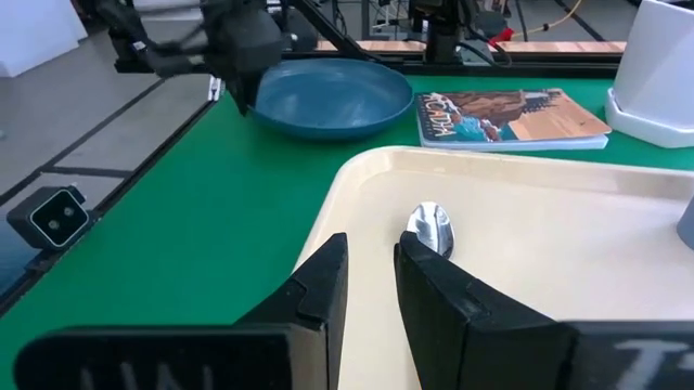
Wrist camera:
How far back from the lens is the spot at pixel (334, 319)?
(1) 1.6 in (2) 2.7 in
2
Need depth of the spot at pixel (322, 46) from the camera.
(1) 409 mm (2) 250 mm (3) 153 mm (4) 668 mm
4
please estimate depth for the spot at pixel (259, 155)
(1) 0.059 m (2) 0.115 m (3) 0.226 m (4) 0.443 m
4
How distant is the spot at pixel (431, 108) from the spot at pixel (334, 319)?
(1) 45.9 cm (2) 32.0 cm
1
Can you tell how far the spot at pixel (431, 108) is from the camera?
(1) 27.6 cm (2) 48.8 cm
2
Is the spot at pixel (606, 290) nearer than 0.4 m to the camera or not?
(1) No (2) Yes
2
